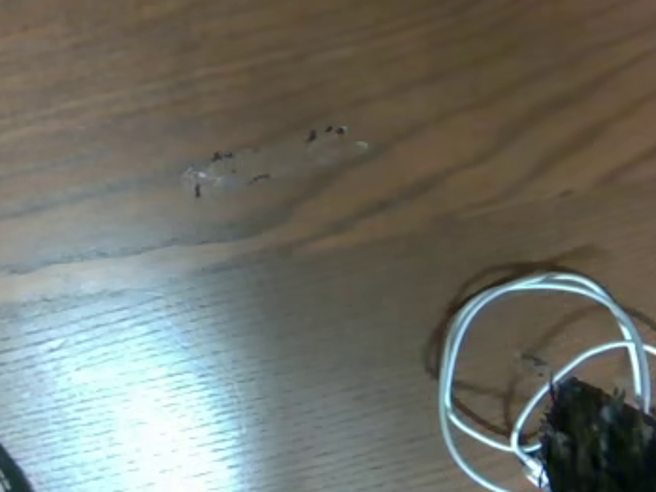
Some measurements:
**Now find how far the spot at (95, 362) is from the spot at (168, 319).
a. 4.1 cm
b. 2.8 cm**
a. 4.1 cm

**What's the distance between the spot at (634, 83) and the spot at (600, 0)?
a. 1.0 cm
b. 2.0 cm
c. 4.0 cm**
c. 4.0 cm

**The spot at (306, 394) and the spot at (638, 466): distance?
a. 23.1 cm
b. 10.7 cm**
a. 23.1 cm

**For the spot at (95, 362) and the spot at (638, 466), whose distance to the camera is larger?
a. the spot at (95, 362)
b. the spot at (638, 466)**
a. the spot at (95, 362)

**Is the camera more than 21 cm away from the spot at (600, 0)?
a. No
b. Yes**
b. Yes

